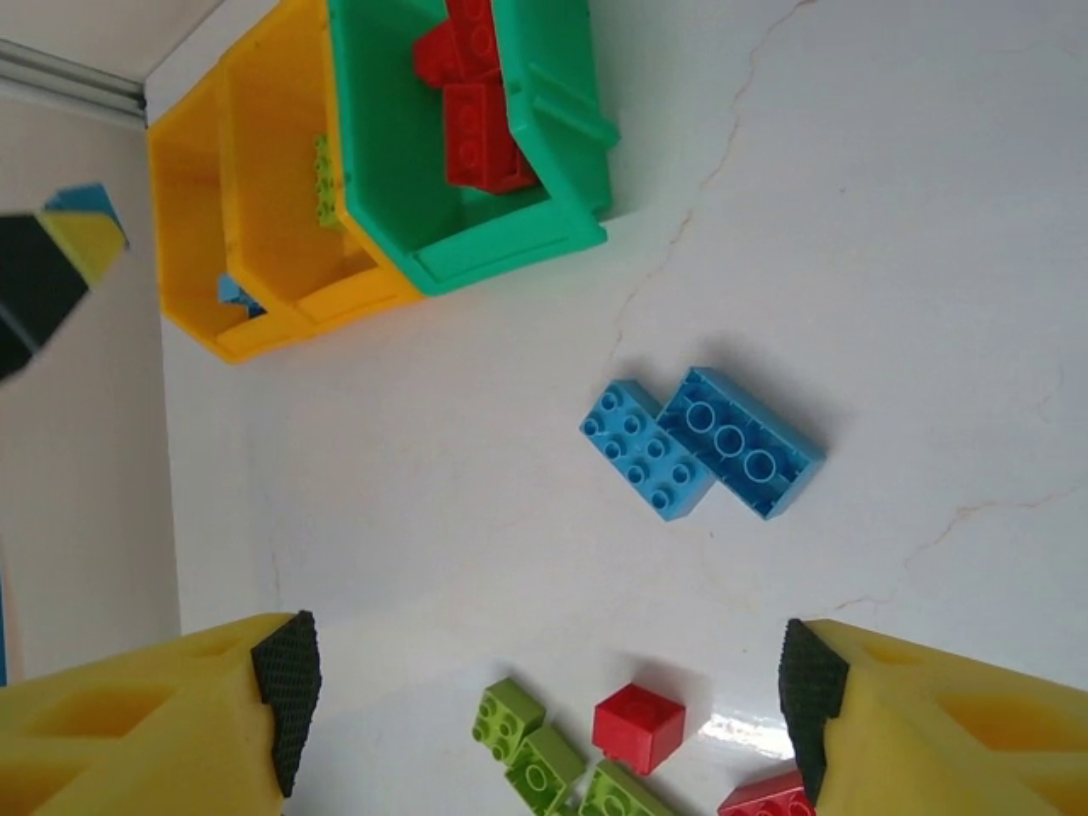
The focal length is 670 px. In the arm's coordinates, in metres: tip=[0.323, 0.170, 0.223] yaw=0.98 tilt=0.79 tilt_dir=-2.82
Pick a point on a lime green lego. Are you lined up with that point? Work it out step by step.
Lime green lego: at (507, 714)
Spot straight below the gripper: (888, 490)
Error right in the picture ≈ -0.184 m
Error up in the picture ≈ -0.137 m
Picture right, in the arm's axes = (cos(yaw), sin(yaw)) = (cos(0.98), sin(0.98)) = (0.557, 0.830)
Picture up, in the arm's axes = (-sin(yaw), cos(yaw)) = (-0.830, 0.557)
Move = error right × picture right + error up × picture up = -0.184 × (0.557, 0.830) + (-0.137) × (-0.830, 0.557) = (0.011, -0.229) m
Goal = tip + move = (0.323, 0.170) + (0.011, -0.229) = (0.334, -0.059) m
Distance to move = √(0.011² + (-0.229)²) = 0.229 m
Lined up (within 0.02 m)? 0.229 ≥ 0.02, so no
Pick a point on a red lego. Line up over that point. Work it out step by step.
Red lego: at (636, 723)
Spot straight below the gripper: (888, 490)
Error right in the picture ≈ -0.097 m
Error up in the picture ≈ -0.111 m
Picture right, in the arm's axes = (cos(yaw), sin(yaw)) = (cos(0.98), sin(0.98)) = (0.557, 0.830)
Picture up, in the arm's axes = (-sin(yaw), cos(yaw)) = (-0.830, 0.557)
Move = error right × picture right + error up × picture up = -0.097 × (0.557, 0.830) + (-0.111) × (-0.830, 0.557) = (0.038, -0.142) m
Goal = tip + move = (0.323, 0.170) + (0.038, -0.142) = (0.361, 0.028) m
Distance to move = √(0.038² + (-0.142)²) = 0.147 m
Lined up already (within 0.02 m)? 0.147 ≥ 0.02, so no
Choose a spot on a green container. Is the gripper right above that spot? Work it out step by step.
Green container: at (429, 228)
Spot straight below the gripper: (888, 490)
Error right in the picture ≈ -0.226 m
Error up in the picture ≈ 0.129 m
Picture right, in the arm's axes = (cos(yaw), sin(yaw)) = (cos(0.98), sin(0.98)) = (0.557, 0.830)
Picture up, in the arm's axes = (-sin(yaw), cos(yaw)) = (-0.830, 0.557)
Move = error right × picture right + error up × picture up = -0.226 × (0.557, 0.830) + 0.129 × (-0.830, 0.557) = (-0.233, -0.116) m
Goal = tip + move = (0.323, 0.170) + (-0.233, -0.116) = (0.090, 0.054) m
Distance to move = √((-0.233)² + (-0.116)²) = 0.260 m
Lined up (within 0.02 m)? 0.260 ≥ 0.02, so no
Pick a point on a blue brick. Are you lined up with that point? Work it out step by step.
Blue brick: at (663, 471)
Spot straight below the gripper: (888, 490)
Error right in the picture ≈ -0.088 m
Error up in the picture ≈ 0.002 m
Picture right, in the arm's axes = (cos(yaw), sin(yaw)) = (cos(0.98), sin(0.98)) = (0.557, 0.830)
Picture up, in the arm's axes = (-sin(yaw), cos(yaw)) = (-0.830, 0.557)
Move = error right × picture right + error up × picture up = -0.088 × (0.557, 0.830) + 0.002 × (-0.830, 0.557) = (-0.051, -0.072) m
Goal = tip + move = (0.323, 0.170) + (-0.051, -0.072) = (0.272, 0.098) m
Distance to move = √((-0.051)² + (-0.072)²) = 0.088 m
Lined up (within 0.02 m)? 0.088 ≥ 0.02, so no
